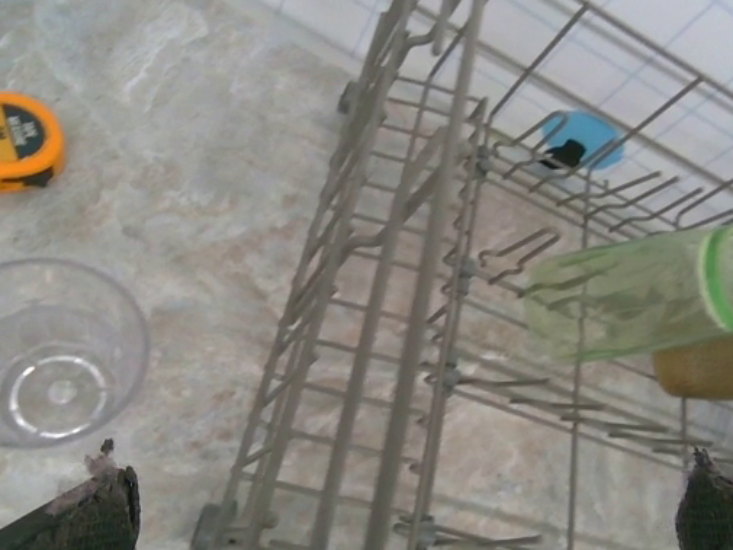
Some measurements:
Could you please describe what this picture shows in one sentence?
A wire dish rack holding a green translucent cup stands on a mottled stone-look surface, with a clear plastic cup and an orange tape measure to its left and dark gripper tips at the bottom edges.

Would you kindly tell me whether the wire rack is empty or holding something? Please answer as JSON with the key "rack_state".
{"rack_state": "holding something"}

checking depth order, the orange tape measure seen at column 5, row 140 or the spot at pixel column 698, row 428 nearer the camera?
orange tape measure seen at column 5, row 140

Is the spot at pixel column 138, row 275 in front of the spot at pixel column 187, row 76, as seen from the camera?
yes

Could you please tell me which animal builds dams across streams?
The beaver.

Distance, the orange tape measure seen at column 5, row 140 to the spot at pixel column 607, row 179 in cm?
52.0

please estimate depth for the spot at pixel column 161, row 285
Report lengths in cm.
36.7

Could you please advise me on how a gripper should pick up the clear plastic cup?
Grip it gently by its sides or rim, without squeezing hard enough to bend or crack the plastic.

